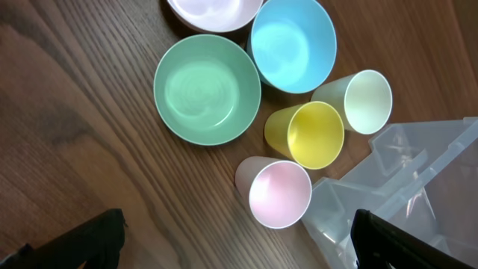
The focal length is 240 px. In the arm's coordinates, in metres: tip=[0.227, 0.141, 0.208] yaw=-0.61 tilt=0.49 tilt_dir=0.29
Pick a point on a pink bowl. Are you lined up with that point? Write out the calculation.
Pink bowl: pixel (211, 16)
Spot straight below the gripper: (183, 147)
Offset right in the image ≈ 0.035 m
Offset up in the image ≈ 0.165 m
Image right, in the arm's axes = (cos(yaw), sin(yaw)) = (cos(-0.61), sin(-0.61)) = (0.820, -0.573)
Image up, in the arm's axes = (-sin(yaw), cos(yaw)) = (0.573, 0.820)
Move = offset right × image right + offset up × image up = 0.035 × (0.820, -0.573) + 0.165 × (0.573, 0.820) = (0.123, 0.115) m
New position = tip + move = (0.227, 0.141) + (0.123, 0.115) = (0.350, 0.256) m
Distance to move = √(0.123² + 0.115²) = 0.168 m
Lined up (within 0.02 m)? 0.168 ≥ 0.02, so no
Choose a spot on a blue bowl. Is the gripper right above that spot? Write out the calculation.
Blue bowl: pixel (293, 39)
Spot straight below the gripper: (183, 147)
Offset right in the image ≈ 0.151 m
Offset up in the image ≈ 0.148 m
Image right, in the arm's axes = (cos(yaw), sin(yaw)) = (cos(-0.61), sin(-0.61)) = (0.820, -0.573)
Image up, in the arm's axes = (-sin(yaw), cos(yaw)) = (0.573, 0.820)
Move = offset right × image right + offset up × image up = 0.151 × (0.820, -0.573) + 0.148 × (0.573, 0.820) = (0.209, 0.035) m
New position = tip + move = (0.227, 0.141) + (0.209, 0.035) = (0.436, 0.176) m
Distance to move = √(0.209² + 0.035²) = 0.212 m
Lined up (within 0.02 m)? 0.212 ≥ 0.02, so no
